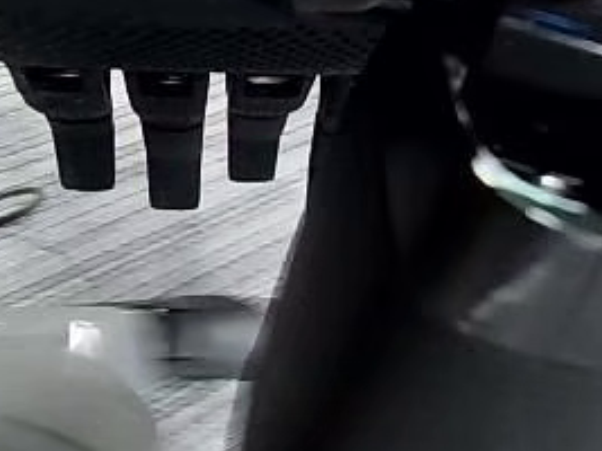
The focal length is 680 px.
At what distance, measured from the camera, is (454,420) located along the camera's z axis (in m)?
0.075

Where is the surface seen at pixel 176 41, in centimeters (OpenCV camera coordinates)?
(-1.6, -2.3, 8.3)

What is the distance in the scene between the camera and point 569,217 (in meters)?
0.064

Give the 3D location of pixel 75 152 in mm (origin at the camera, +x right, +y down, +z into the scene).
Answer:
(-54, -18, 159)

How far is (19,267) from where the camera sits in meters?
0.554

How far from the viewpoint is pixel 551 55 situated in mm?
68

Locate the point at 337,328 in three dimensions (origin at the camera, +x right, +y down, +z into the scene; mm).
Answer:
(4, 11, 79)

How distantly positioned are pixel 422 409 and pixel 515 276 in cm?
1.9

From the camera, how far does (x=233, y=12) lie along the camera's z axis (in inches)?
2.86

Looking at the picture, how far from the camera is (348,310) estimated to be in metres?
0.077

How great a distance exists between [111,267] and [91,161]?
17.12 inches

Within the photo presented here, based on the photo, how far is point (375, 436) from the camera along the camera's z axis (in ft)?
0.260

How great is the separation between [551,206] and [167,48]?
49mm

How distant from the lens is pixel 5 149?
0.553m

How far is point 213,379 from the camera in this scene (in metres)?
0.591
